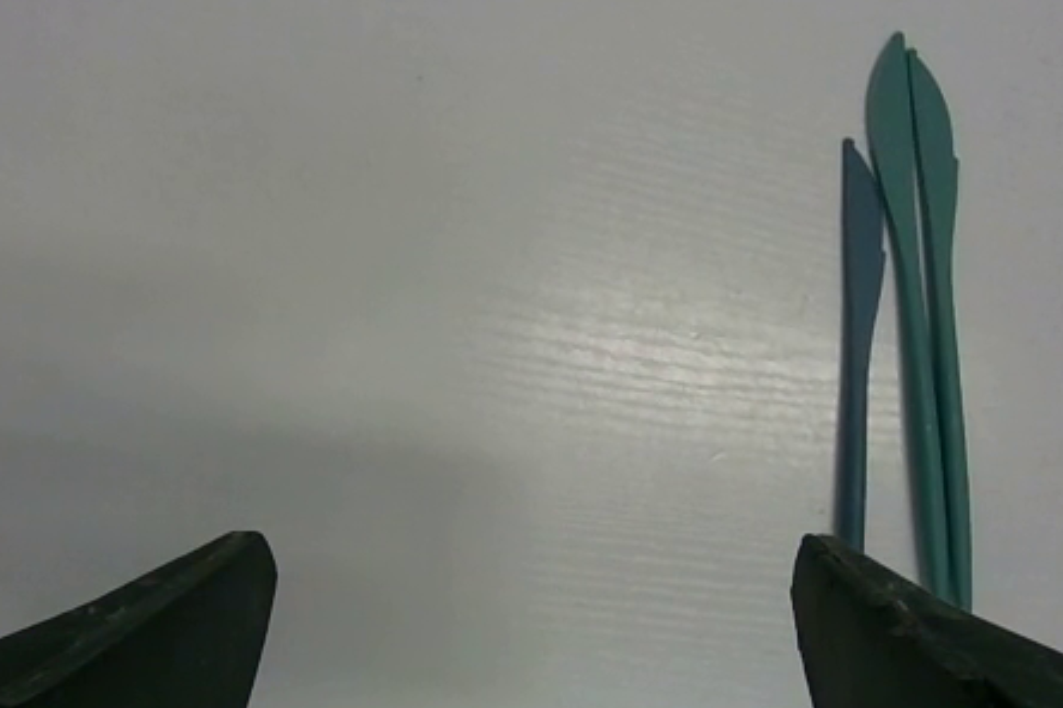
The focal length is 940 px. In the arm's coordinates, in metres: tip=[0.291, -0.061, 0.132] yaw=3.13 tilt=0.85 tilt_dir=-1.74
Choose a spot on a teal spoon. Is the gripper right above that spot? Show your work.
Teal spoon: pixel (889, 113)
Where the gripper would land: (466, 482)
Error right in the picture ≈ 0.136 m
Error up in the picture ≈ 0.117 m
Picture right, in the arm's axes = (cos(yaw), sin(yaw)) = (cos(3.13), sin(3.13)) = (-1.000, 0.012)
Picture up, in the arm's axes = (-sin(yaw), cos(yaw)) = (-0.012, -1.000)
Move = error right × picture right + error up × picture up = 0.136 × (-1.000, 0.012) + 0.117 × (-0.012, -1.000) = (-0.137, -0.115) m
New position = tip + move = (0.291, -0.061) + (-0.137, -0.115) = (0.154, -0.176) m
Length of the move = √((-0.137)² + (-0.115)²) = 0.179 m
Lined up (within 0.02 m)? 0.179 ≥ 0.02, so no
